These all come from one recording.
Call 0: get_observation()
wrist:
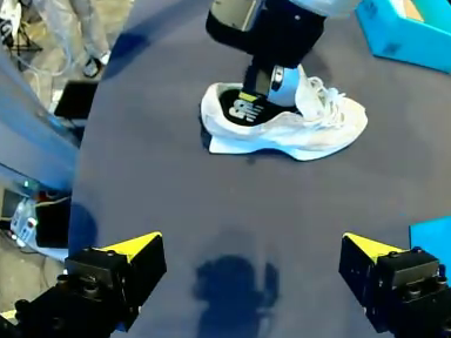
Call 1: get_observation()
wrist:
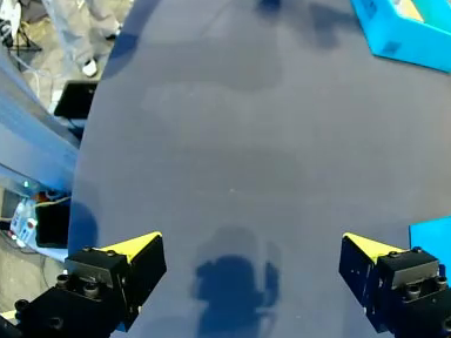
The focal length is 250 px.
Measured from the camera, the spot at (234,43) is fifty centimetres away.
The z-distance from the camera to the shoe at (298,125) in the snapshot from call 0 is thirty-four centimetres.
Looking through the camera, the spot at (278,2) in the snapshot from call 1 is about fifty-four centimetres away.
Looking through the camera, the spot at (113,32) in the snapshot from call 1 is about one hundred forty-three centimetres away.
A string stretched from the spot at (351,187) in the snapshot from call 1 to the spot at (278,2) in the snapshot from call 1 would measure fifty centimetres.
